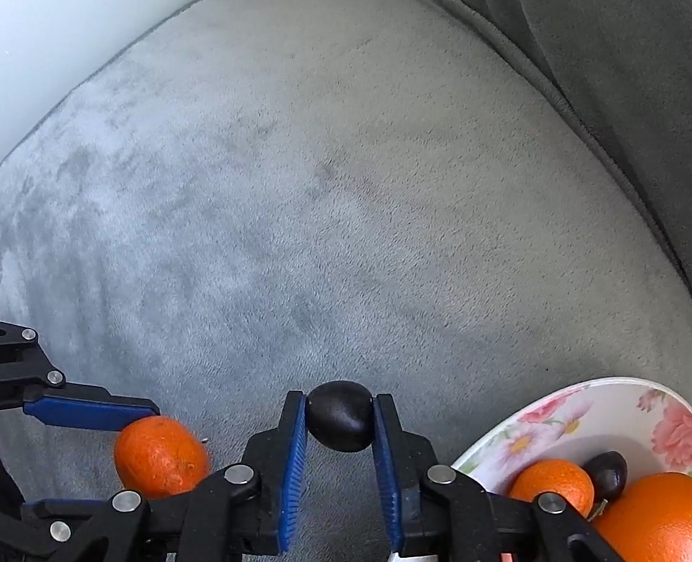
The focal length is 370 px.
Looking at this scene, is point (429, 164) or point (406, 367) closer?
point (406, 367)

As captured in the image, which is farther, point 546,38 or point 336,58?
point 336,58

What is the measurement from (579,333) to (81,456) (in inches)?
10.52

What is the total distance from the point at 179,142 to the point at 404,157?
133 millimetres

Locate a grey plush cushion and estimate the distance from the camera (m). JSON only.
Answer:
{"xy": [333, 233], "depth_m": 0.172}

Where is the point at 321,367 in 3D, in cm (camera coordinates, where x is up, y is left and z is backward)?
(-3.7, 1.0, -15.5)

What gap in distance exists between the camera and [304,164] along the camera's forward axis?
18.5cm

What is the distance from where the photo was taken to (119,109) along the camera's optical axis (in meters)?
0.217

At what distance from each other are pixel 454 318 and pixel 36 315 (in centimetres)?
24.8

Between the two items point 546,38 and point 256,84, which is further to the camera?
point 256,84

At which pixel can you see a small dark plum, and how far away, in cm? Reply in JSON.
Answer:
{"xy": [340, 415], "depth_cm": 10.7}

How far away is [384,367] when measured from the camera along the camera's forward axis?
15.3 centimetres

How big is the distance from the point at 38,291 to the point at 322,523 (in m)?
0.223

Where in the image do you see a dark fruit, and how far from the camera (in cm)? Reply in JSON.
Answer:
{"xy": [609, 472], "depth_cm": 10.8}

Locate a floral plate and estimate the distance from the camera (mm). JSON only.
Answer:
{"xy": [602, 406], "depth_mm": 116}

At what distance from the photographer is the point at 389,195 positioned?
175 millimetres

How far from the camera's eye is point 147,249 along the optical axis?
0.588ft

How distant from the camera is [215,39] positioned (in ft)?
0.742

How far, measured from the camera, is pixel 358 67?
20.1 centimetres

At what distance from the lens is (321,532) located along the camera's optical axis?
133 millimetres

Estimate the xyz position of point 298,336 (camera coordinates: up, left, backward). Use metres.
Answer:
(-0.024, 0.021, -0.160)
